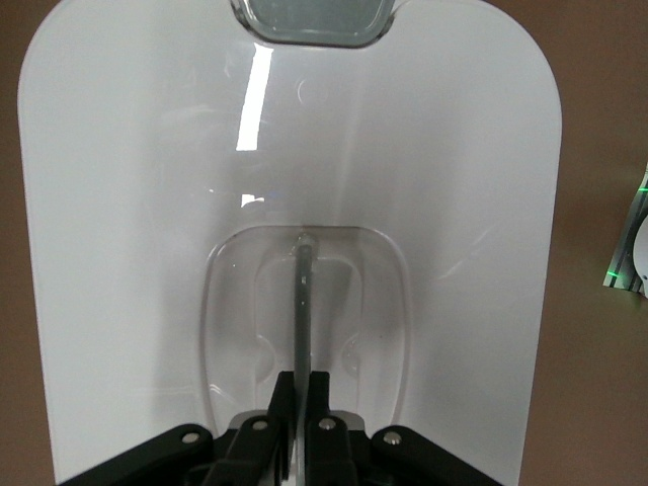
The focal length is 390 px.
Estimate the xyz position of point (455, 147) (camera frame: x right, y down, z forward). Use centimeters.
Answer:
(7.0, -5.5, 21.4)

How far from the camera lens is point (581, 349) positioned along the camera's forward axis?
541 mm

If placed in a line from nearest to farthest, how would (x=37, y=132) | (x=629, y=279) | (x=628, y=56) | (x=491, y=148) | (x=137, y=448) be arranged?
(x=137, y=448) → (x=37, y=132) → (x=491, y=148) → (x=628, y=56) → (x=629, y=279)

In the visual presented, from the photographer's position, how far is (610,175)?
0.503m

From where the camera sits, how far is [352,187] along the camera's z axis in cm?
21.6

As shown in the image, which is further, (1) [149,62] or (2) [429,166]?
(2) [429,166]

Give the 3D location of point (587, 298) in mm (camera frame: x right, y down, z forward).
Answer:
(355, 69, 530)

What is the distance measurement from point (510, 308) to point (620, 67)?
0.429 meters

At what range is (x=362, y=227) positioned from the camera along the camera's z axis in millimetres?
224

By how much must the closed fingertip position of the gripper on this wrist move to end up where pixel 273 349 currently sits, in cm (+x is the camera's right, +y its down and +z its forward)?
(-1.9, -0.6, 4.9)

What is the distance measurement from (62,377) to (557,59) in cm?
55.6

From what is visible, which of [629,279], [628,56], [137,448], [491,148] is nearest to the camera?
[137,448]

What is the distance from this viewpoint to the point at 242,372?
21.2 centimetres

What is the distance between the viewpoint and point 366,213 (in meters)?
0.221

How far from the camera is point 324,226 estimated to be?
0.725 ft

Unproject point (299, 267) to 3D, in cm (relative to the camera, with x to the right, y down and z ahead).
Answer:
(-1.5, 1.1, 20.6)

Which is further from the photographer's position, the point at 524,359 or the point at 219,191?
the point at 524,359

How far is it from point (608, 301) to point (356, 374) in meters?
0.484

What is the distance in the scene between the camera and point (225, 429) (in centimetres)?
21.1

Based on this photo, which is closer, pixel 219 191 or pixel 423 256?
pixel 219 191

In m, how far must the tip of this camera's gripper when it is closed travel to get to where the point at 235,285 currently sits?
0.075

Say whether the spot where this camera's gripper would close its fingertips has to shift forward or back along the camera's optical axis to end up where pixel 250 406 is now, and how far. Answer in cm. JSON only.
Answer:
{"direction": "forward", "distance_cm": 4.7}

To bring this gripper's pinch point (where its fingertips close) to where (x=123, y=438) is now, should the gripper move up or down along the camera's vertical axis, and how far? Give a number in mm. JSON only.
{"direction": "down", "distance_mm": 37}

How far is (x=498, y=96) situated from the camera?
0.207m

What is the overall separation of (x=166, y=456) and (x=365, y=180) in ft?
0.521

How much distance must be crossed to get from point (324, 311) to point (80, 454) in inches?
5.68

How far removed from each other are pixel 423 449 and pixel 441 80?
0.177 m
